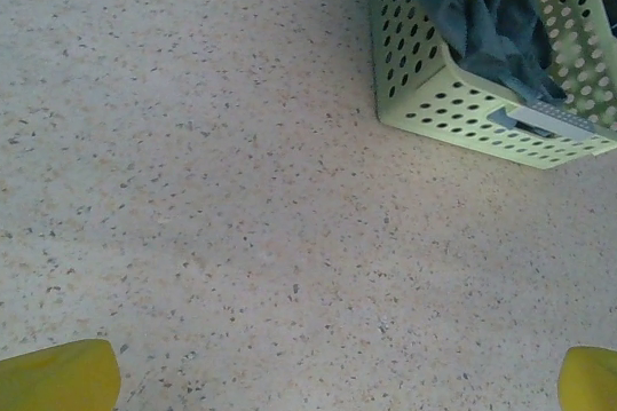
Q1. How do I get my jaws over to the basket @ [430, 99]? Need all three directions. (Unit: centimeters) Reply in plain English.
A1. Travel 6.1 cm right, 0.1 cm up and 22.7 cm forward.

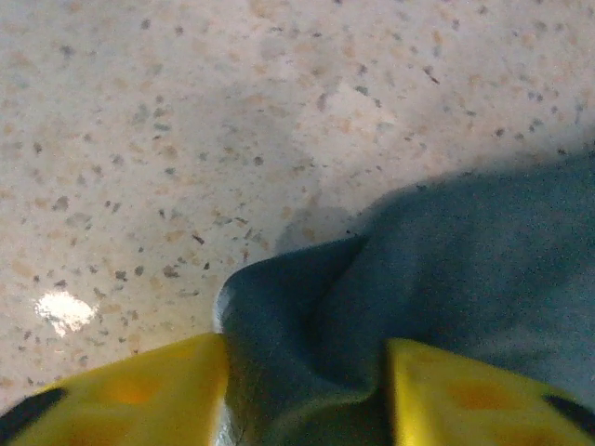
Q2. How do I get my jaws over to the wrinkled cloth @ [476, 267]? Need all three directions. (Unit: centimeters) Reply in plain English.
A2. Travel 4.7 cm right, 1.7 cm up and 1.6 cm forward.

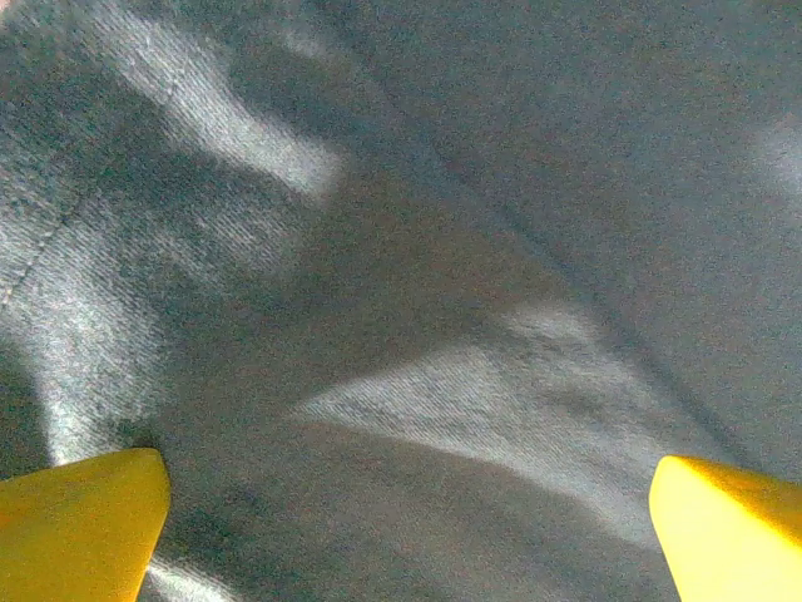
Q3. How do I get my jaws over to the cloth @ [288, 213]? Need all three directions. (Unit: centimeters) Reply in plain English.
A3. Travel 2.4 cm left, 4.4 cm up and 2.8 cm forward.

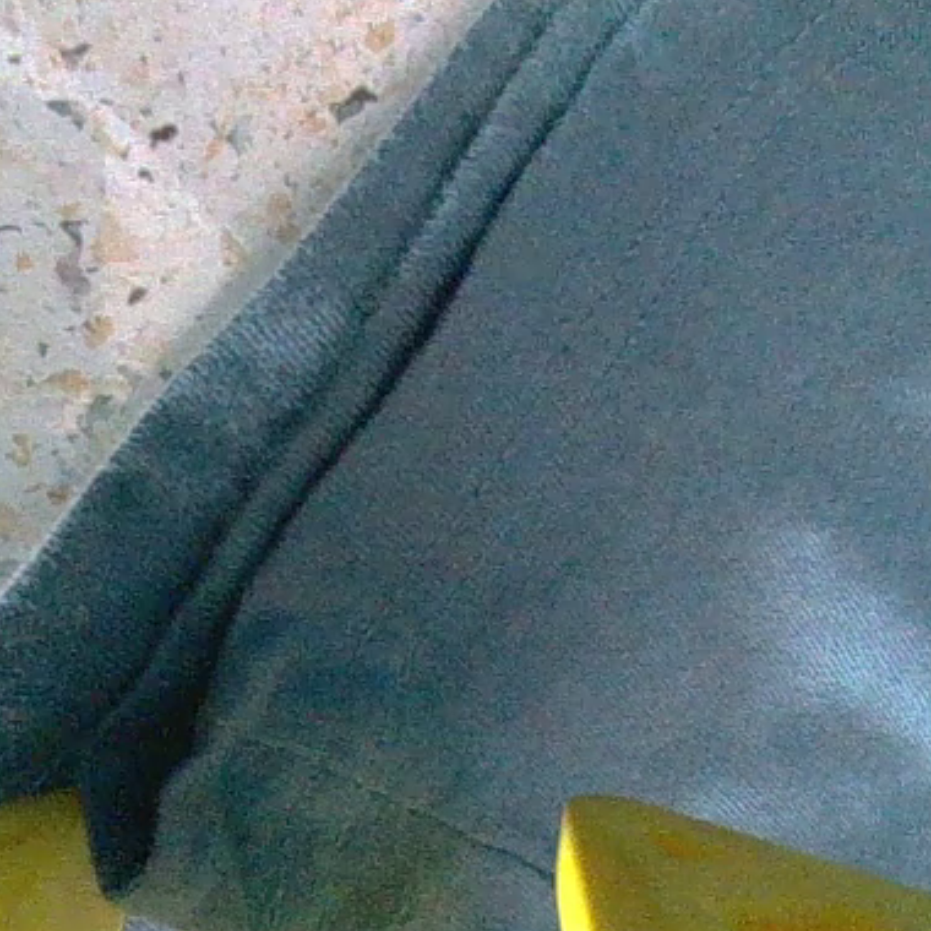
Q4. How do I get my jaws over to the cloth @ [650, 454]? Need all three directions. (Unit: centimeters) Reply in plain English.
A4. Travel 3.4 cm right, 2.8 cm up and 3.0 cm forward.

